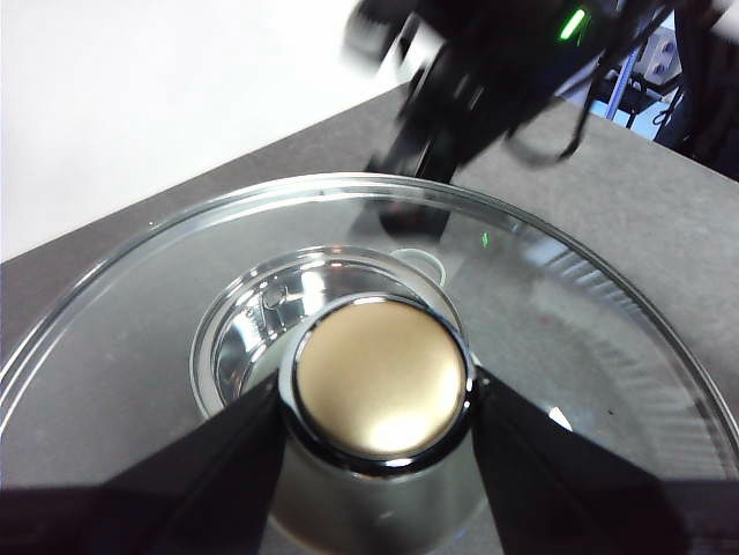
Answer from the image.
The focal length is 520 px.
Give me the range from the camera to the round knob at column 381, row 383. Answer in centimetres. Approximately 10.8 centimetres.
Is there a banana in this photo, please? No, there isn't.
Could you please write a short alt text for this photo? A robot's gripper holds a clear glass lid by its round knob above a grey surface.
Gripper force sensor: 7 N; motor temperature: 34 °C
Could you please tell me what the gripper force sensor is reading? 7 N
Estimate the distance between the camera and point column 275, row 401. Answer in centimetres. Roughly 11.1 centimetres from the viewpoint.
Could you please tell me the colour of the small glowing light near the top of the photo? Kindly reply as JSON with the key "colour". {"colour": "green"}
